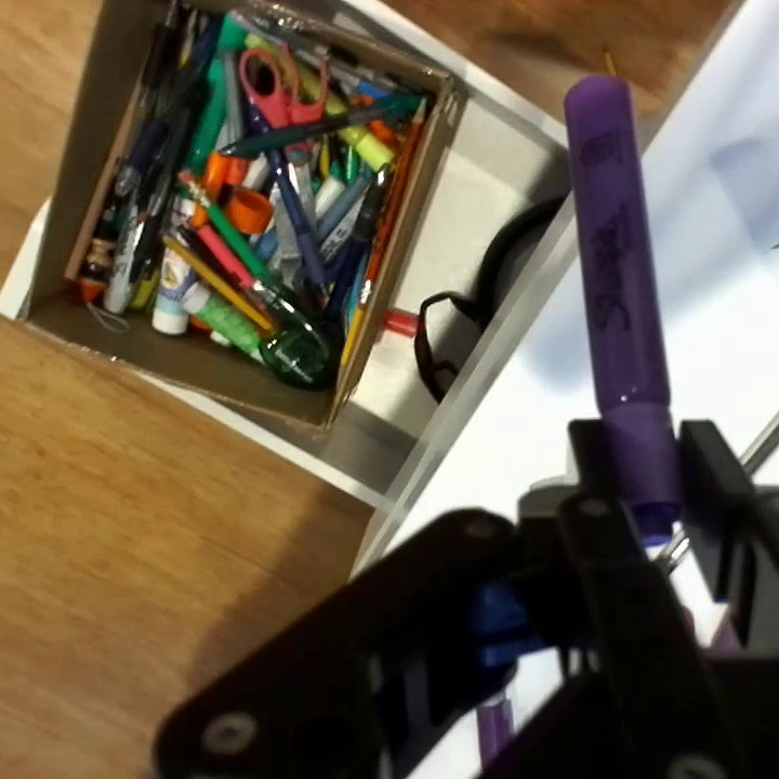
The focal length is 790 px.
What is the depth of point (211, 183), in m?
0.519
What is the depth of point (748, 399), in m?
0.322
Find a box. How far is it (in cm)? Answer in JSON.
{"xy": [198, 366], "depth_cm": 53.5}
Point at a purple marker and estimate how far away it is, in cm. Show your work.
Pixel: (607, 174)
Opposite edges: (586, 315), (657, 306)
Size in the image = sqrt((657 - 586)^2 + (315 - 306)^2) = 72 px
Physical size: about 1.6 cm
Distance = focal length * physical size / size in the image = 790 * 1.6 / 72 = 17.6 cm
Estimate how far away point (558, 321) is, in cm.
31.2
